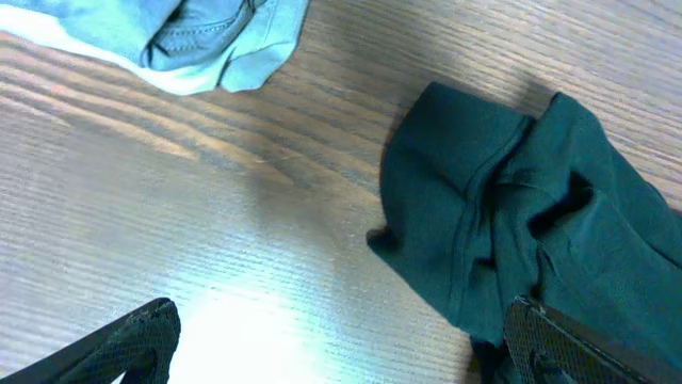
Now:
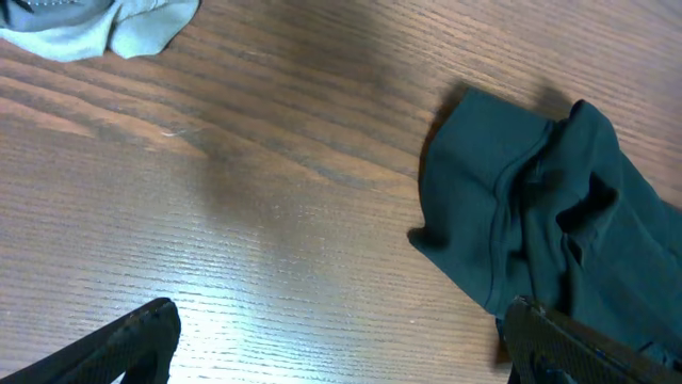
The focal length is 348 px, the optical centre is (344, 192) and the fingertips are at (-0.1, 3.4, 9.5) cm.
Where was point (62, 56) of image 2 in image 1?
[181, 90]
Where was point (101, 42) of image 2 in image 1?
[215, 78]
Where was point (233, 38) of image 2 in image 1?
[324, 76]
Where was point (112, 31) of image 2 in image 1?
[224, 69]
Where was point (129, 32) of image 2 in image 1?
[237, 70]
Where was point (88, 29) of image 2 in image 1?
[206, 67]
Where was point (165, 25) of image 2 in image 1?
[267, 63]
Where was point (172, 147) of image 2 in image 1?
[261, 173]
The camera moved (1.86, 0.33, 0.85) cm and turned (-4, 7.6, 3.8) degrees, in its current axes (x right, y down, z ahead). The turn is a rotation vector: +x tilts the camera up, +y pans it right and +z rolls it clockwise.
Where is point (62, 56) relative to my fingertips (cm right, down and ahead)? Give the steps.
Match in image 1: (181, 90)
Lens distortion: small
With the camera's turn undone = (181, 90) rotated by (4, -7.6, -3.8) degrees = (108, 68)
Shift in x = 108 - 62 = 46 px
Pixels from centre = 108 - 344 = -236 px
Depth = (focal length × move right - pixels from centre × move ahead) / shift = (348 × 1.86 - (-236) × 0.85) / 46 = (647.28 - (-200.6)) / 46 = 847.88 / 46 = 18.4 cm
Right of the camera ≈ -15.2 cm
Down from the camera ≈ -7.3 cm
From the fingertips = (right, down, depth) - fingertips = (-15.2, -7.3, 18.4) - (-0.1, 3.4, 9.5) = (-15.1, -10.7, 8.9) cm
Between the fingers? no
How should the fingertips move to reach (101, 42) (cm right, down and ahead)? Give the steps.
Match in image 1: (215, 78)
Lens distortion: small
With the camera's turn undone = (215, 78) rotated by (4, -7.6, -3.8) degrees = (146, 53)
Shift in x = 146 - 101 = 45 px
Pixels from centre = 146 - 344 = -198 px
Depth = (focal length × move right - pixels from centre × move ahead) / shift = (348 × 1.86 - (-198) × 0.85) / 45 = (647.28 - (-168.3)) / 45 = 815.58 / 45 = 18.1 cm
Right of the camera ≈ -12.8 cm
Down from the camera ≈ -7.9 cm
From the fingertips = (right, down, depth) - fingertips = (-12.8, -7.9, 18.1) - (-0.1, 3.4, 9.5) = (-12.7, -11.3, 8.6) cm
Between the fingers? no
